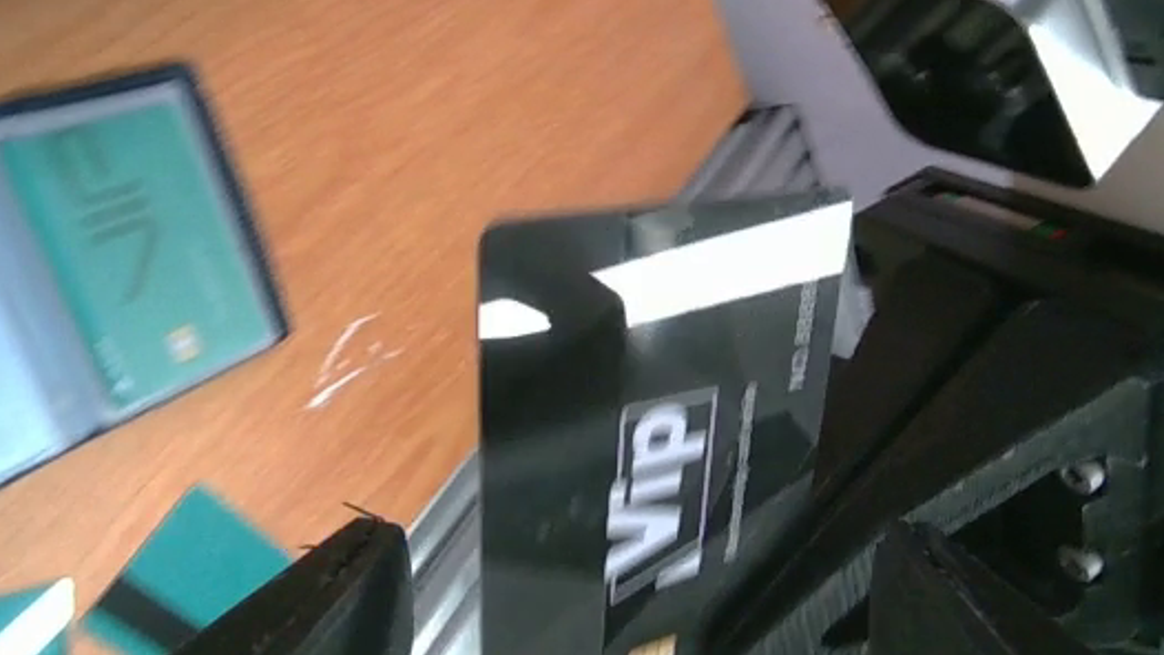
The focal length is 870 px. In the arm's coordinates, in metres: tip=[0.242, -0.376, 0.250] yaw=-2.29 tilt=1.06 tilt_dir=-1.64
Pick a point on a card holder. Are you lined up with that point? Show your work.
Card holder: at (102, 277)
Where the gripper would land if it went straight down: (503, 539)
Error right in the picture: about 0.038 m, ignoring height (the point only appears left of the landing spot because of the viewpoint)
Error up in the picture: about 0.043 m
Picture right, in the arm's axes = (cos(yaw), sin(yaw)) = (cos(-2.29), sin(-2.29)) = (-0.659, -0.752)
Picture up, in the arm's axes = (-sin(yaw), cos(yaw)) = (0.752, -0.659)
Move = error right * picture right + error up * picture up = 0.038 * (-0.659, -0.752) + 0.043 * (0.752, -0.659) = (0.007, -0.057) m
New position = tip + move = (0.242, -0.376) + (0.007, -0.057) = (0.249, -0.433) m
Length of the move = sqrt(0.007^2 + (-0.057)^2) = 0.057 m
Lined up (within 0.02 m)? 0.057 >= 0.02, so no
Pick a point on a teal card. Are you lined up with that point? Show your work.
Teal card: at (122, 200)
Where the gripper would land if it went straight down: (503, 539)
Error right in the picture: about 0.042 m, ignoring height (the point only appears left of the landing spot because of the viewpoint)
Error up in the picture: about 0.067 m
Picture right, in the arm's axes = (cos(yaw), sin(yaw)) = (cos(-2.29), sin(-2.29)) = (-0.659, -0.752)
Picture up, in the arm's axes = (-sin(yaw), cos(yaw)) = (0.752, -0.659)
Move = error right * picture right + error up * picture up = 0.042 * (-0.659, -0.752) + 0.067 * (0.752, -0.659) = (0.023, -0.076) m
New position = tip + move = (0.242, -0.376) + (0.023, -0.076) = (0.265, -0.452) m
Length of the move = sqrt(0.023^2 + (-0.076)^2) = 0.079 m
Lined up (within 0.02 m)? 0.079 >= 0.02, so no
